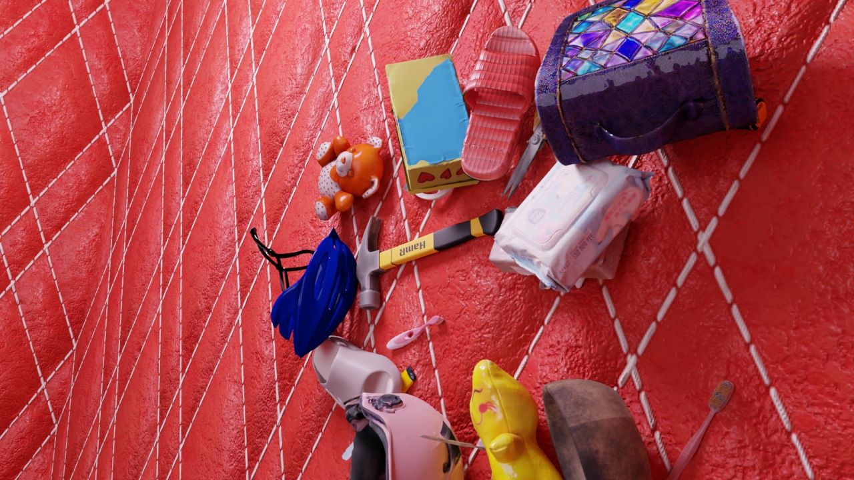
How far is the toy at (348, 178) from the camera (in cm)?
118.1
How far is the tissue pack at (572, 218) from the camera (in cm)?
74.1
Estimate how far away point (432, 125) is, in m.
0.960
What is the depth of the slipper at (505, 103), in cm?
90.0
